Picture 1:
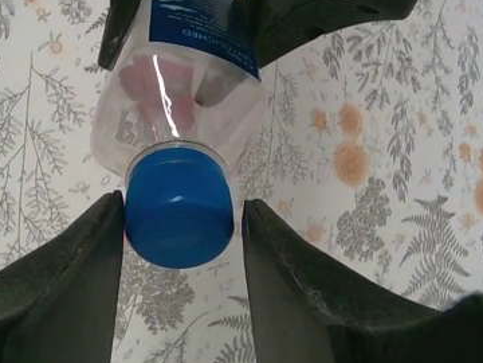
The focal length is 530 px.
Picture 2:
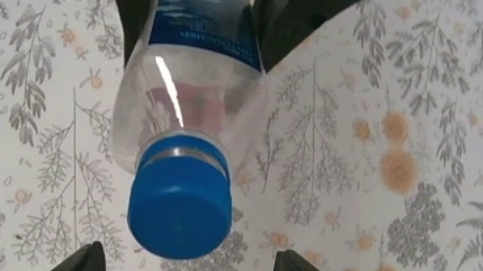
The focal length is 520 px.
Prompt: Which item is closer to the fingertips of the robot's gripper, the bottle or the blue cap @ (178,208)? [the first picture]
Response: blue cap

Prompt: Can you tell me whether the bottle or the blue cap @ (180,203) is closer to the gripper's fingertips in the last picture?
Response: blue cap

